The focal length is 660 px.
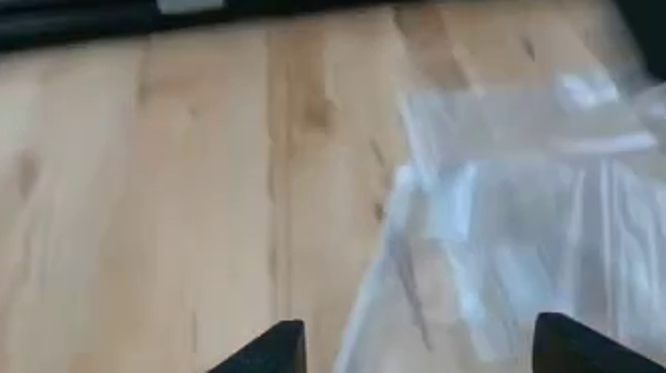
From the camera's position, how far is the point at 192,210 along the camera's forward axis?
36.3cm

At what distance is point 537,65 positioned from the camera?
0.44 m

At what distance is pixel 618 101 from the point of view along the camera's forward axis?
401 millimetres

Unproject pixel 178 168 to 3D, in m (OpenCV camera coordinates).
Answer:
(-0.091, -0.010, 0.393)

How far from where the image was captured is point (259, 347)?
9.1 centimetres

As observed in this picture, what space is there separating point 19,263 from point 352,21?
0.30 m

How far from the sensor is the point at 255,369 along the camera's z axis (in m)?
0.08

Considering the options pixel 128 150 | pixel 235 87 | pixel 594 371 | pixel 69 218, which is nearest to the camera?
pixel 594 371

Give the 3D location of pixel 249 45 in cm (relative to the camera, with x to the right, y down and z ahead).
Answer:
(-6.2, -10.4, 50.0)

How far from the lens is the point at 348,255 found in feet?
1.07

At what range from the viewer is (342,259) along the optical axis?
32.5 centimetres

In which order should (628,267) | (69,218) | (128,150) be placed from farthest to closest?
(128,150), (69,218), (628,267)

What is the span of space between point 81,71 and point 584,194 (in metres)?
0.36

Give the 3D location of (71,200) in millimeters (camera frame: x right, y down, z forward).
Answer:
(-150, 9, 382)

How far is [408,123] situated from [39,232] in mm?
221

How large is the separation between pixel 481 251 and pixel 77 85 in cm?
31.9

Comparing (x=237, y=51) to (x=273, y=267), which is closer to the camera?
(x=273, y=267)

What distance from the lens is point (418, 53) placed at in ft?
1.53

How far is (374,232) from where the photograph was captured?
1.104ft

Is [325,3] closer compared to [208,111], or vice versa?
[208,111]

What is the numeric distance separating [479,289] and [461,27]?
25.4 centimetres

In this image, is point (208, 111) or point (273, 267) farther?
point (208, 111)

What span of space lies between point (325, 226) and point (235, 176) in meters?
0.07
